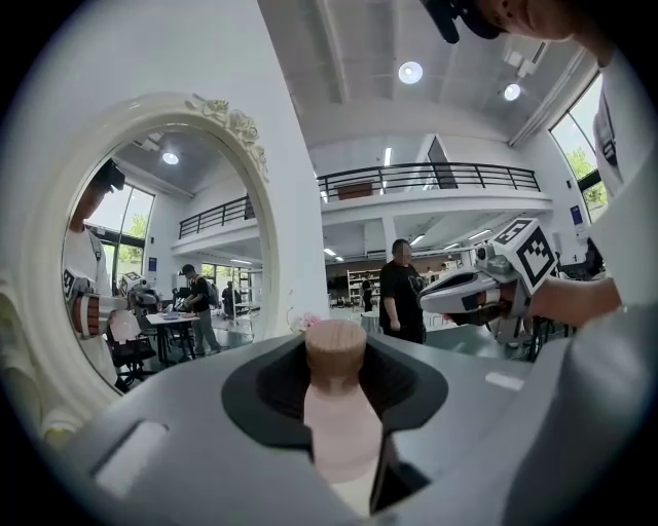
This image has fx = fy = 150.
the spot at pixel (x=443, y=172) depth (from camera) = 3.15 m
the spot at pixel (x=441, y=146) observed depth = 3.23 m
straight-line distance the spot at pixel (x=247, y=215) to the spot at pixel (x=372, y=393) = 4.37 m
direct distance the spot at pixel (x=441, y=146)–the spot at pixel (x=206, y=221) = 7.24 m
